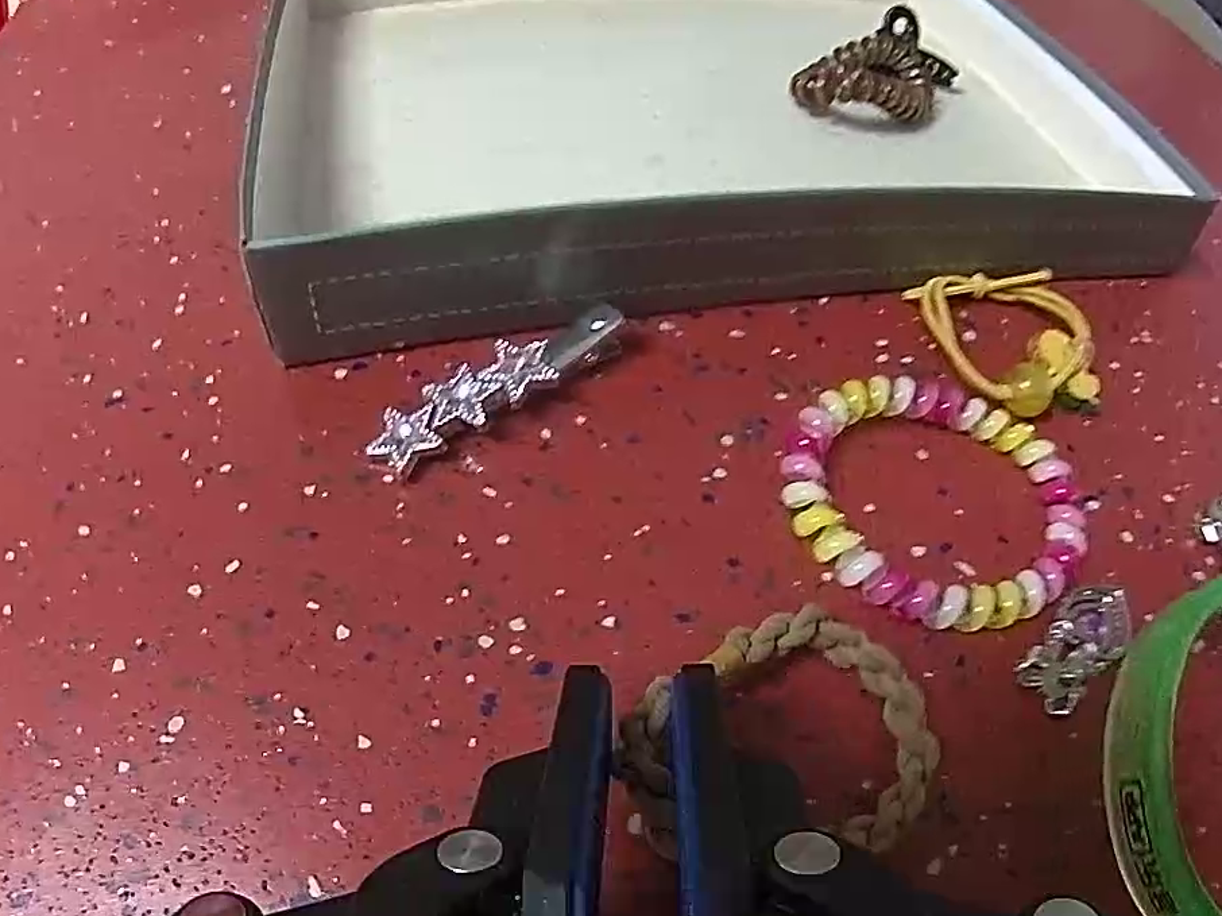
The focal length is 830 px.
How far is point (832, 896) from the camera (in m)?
0.071
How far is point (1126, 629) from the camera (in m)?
0.159
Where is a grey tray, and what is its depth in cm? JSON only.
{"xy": [716, 263], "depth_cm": 19.3}
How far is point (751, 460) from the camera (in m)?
0.180
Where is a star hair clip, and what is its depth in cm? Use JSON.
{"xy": [487, 391], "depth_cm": 17.3}
